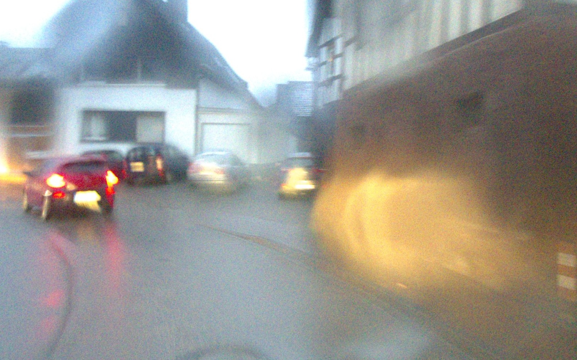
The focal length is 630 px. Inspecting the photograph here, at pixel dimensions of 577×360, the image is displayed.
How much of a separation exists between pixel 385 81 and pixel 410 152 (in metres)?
1.56

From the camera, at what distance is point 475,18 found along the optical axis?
781 cm

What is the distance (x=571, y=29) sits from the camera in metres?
6.45

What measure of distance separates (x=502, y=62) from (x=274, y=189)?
46.1ft

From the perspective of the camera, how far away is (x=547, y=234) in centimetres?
642

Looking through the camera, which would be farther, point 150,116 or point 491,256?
point 150,116

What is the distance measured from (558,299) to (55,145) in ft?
88.8

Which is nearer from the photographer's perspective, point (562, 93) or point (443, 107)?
point (562, 93)

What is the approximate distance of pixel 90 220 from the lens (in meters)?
14.4

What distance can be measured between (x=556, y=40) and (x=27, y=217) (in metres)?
13.1

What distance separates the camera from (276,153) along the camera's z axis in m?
31.7

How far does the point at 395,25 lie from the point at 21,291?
6.81 metres

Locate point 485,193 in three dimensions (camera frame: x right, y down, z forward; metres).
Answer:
(2.34, 0.15, 7.56)

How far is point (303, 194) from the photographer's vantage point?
20.7 m

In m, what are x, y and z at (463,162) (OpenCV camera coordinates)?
(2.24, -0.22, 8.09)

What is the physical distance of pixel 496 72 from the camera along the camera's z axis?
7.23 meters

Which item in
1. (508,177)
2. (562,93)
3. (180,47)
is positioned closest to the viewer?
(562,93)

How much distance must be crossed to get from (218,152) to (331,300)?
16939mm

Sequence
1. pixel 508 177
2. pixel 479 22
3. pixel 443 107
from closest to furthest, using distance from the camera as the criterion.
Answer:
pixel 508 177 < pixel 479 22 < pixel 443 107

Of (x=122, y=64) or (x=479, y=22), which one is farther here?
(x=122, y=64)

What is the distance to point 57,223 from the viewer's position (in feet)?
46.5

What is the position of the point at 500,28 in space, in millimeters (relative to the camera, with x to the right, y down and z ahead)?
(2438, -1659, 7257)

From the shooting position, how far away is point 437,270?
8.57m
